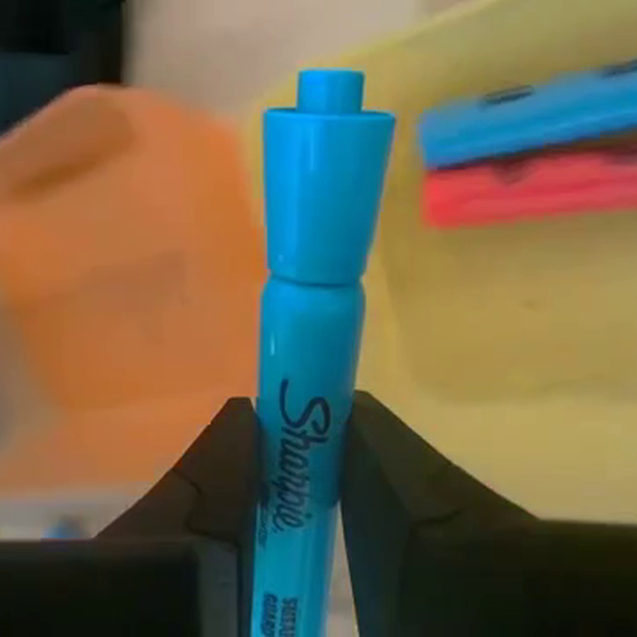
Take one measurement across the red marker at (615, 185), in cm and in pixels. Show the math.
Actual size: about 1.6 cm
Edges: (611, 150), (618, 208)
Size in pixels = sqrt((618 - 611)^2 + (208 - 150)^2) = 58 px
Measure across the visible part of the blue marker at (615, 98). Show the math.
Actual size: about 1.7 cm
Edges: (609, 68), (622, 129)
Size in pixels = sqrt((622 - 609)^2 + (129 - 68)^2) = 62 px
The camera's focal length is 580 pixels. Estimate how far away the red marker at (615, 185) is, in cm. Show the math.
Distance from the camera = focal length * actual size / size in pixels = 580 * 1.6 / 58 = 16.0 cm
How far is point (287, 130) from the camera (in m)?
0.08
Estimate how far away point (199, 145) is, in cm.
22.9
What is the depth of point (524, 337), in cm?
19.6
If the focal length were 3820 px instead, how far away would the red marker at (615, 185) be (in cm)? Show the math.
Distance from the camera = focal length * actual size / size in pixels = 3820 * 1.6 / 58 = 105.4 cm
